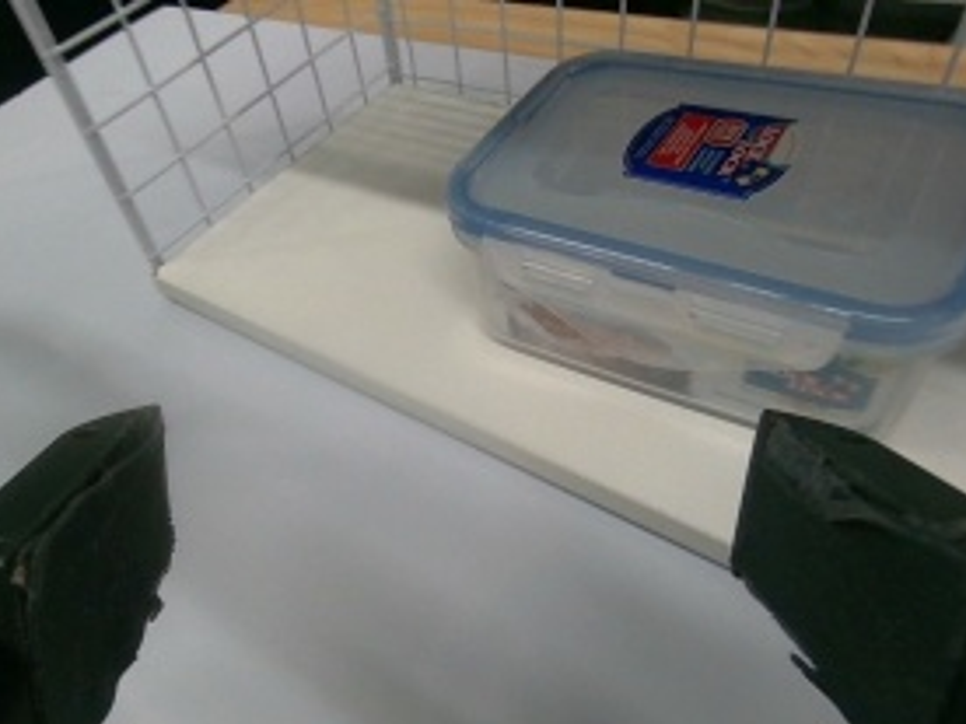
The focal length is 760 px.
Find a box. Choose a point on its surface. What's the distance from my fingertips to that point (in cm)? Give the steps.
Where the fingertips would meet: pixel (436, 463), depth ~ 11.2 cm
Box: pixel (747, 225), depth ~ 17.0 cm
Forward = object depth - fingertip depth = 17.0 - 11.2 = 5.8 cm
Right of the fingertips ~ 7.4 cm
Down from the fingertips ~ -5.0 cm
Distance = sqrt(forward**2 + right**2 + down**2) = sqrt(5.8**2 + 7.4**2 + (-5.0)**2) = 10.6 cm
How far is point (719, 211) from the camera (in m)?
0.17
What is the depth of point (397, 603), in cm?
19.8
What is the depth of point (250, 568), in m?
0.21
